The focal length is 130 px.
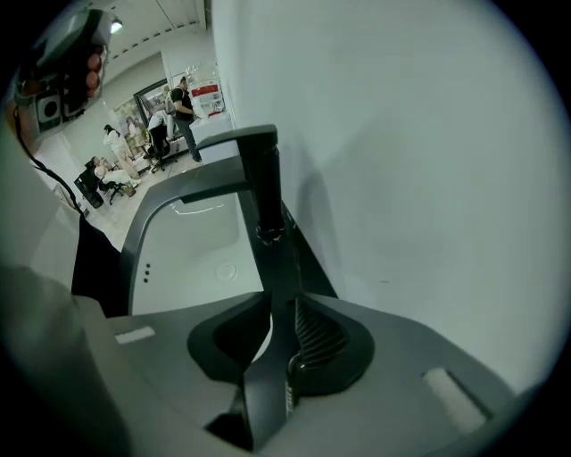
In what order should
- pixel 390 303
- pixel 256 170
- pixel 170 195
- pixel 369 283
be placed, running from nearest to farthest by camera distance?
pixel 390 303 → pixel 369 283 → pixel 256 170 → pixel 170 195

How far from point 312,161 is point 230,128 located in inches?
46.42

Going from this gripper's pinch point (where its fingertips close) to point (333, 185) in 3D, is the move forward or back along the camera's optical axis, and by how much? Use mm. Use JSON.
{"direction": "forward", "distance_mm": 36}

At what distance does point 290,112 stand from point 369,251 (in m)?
0.211

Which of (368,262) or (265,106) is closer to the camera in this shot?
(368,262)

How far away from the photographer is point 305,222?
0.804 feet

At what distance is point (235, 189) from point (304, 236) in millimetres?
155

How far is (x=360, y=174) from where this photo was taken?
102mm

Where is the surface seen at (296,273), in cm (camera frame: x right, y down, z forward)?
(1.8, 7.9, 21.9)

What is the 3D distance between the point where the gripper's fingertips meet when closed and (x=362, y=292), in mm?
110

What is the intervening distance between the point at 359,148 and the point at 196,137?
128.3 centimetres

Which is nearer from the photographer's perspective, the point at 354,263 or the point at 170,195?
the point at 354,263

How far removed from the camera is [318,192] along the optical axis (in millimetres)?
174

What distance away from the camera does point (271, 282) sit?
8.22 inches

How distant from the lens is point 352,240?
0.139 metres

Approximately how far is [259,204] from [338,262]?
149 millimetres

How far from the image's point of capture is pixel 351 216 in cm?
13.0

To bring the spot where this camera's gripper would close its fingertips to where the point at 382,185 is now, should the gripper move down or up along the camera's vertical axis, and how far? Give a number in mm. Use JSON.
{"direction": "up", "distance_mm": 84}

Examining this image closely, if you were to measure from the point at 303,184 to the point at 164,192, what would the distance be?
0.606m

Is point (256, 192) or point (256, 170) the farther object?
point (256, 192)

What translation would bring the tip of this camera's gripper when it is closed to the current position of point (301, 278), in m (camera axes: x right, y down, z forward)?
(0.032, 0.035, 0.111)

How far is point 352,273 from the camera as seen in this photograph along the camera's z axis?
6.04 inches

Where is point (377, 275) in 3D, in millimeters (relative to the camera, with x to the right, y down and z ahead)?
(91, 48, 114)

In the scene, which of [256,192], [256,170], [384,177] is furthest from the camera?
[256,192]

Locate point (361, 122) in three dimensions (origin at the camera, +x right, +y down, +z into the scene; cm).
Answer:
(5.7, -7.9, 7.9)

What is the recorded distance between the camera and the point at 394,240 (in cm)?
8.8

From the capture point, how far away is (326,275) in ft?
0.727
